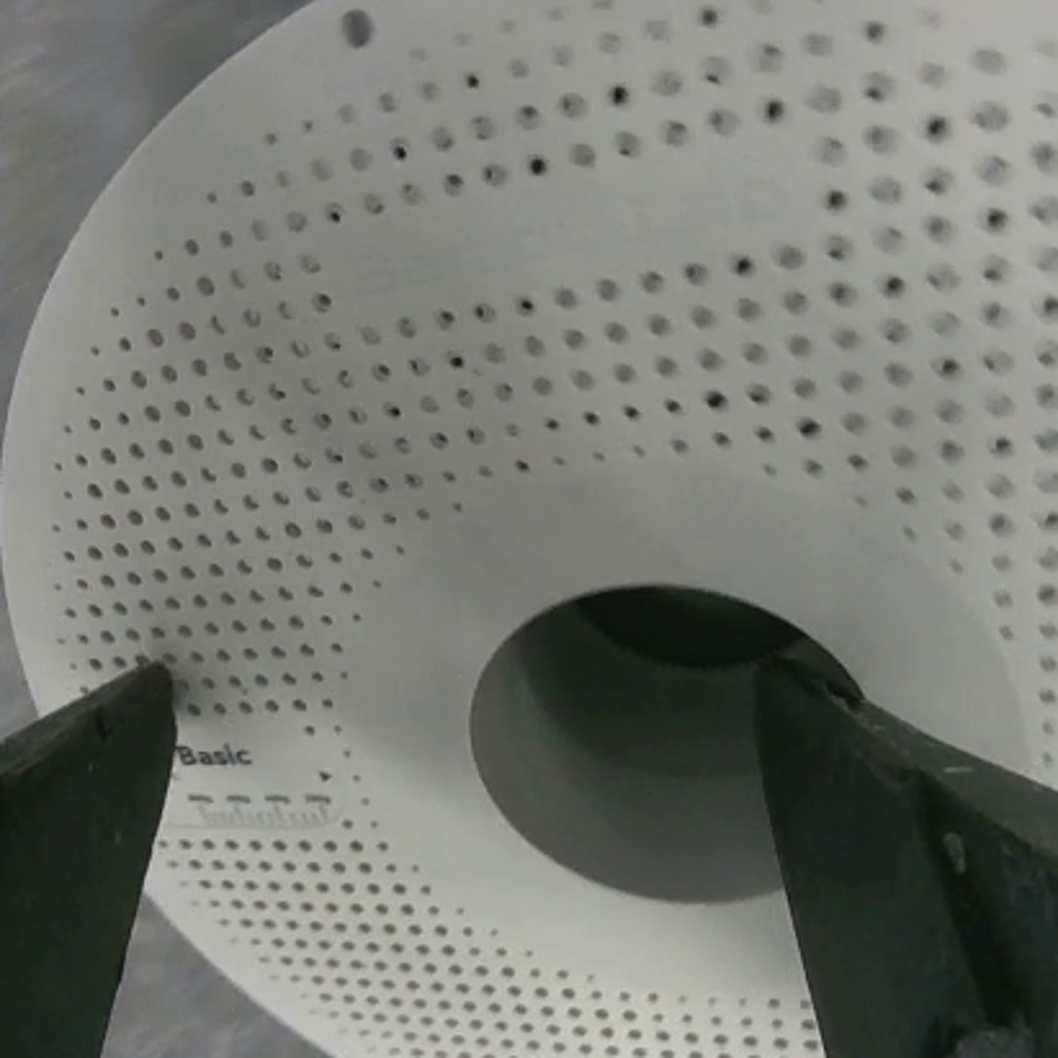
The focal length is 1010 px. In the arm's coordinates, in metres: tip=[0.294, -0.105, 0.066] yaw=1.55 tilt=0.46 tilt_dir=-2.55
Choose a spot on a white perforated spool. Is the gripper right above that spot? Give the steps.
White perforated spool: at (825, 279)
Going straight down, the gripper lands at: (460, 690)
Gap right in the picture ≈ 0.042 m
Gap up in the picture ≈ 0.064 m
Picture right, in the arm's axes = (cos(yaw), sin(yaw)) = (cos(1.55), sin(1.55)) = (0.021, 1.000)
Picture up, in the arm's axes = (-sin(yaw), cos(yaw)) = (-1.000, 0.021)
Move = gap right * picture right + gap up * picture up = 0.042 * (0.021, 1.000) + 0.064 * (-1.000, 0.021) = (-0.063, 0.043) m
New position = tip + move = (0.294, -0.105) + (-0.063, 0.043) = (0.231, -0.062) m
Length of the move = sqrt((-0.063)^2 + 0.043^2) = 0.076 m
Lined up (within 0.02 m)? 0.076 >= 0.02, so no
